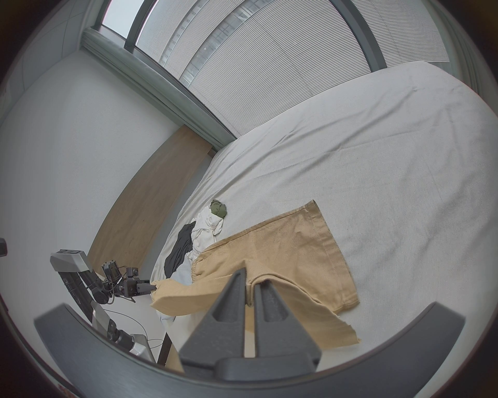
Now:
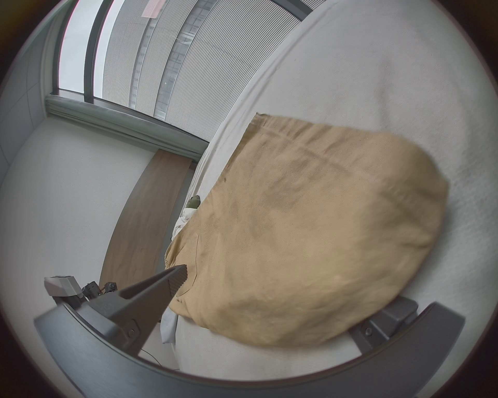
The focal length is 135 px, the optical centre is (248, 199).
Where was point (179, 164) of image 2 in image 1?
[199, 147]
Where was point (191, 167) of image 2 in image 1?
[209, 153]
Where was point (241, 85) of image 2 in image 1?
[287, 101]
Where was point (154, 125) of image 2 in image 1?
[188, 100]
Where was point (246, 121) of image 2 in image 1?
[297, 183]
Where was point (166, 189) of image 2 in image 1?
[181, 169]
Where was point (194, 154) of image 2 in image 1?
[216, 142]
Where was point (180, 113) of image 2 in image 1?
[218, 99]
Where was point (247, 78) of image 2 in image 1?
[296, 97]
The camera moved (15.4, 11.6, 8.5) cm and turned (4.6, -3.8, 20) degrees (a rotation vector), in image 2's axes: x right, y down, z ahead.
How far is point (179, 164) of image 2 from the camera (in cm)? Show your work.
Match in image 1: (199, 147)
Lens distortion: too large to triangulate
Depth: about 126.3 cm
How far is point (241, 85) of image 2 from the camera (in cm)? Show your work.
Match in image 1: (287, 101)
Lens distortion: too large to triangulate
Depth: about 85.9 cm
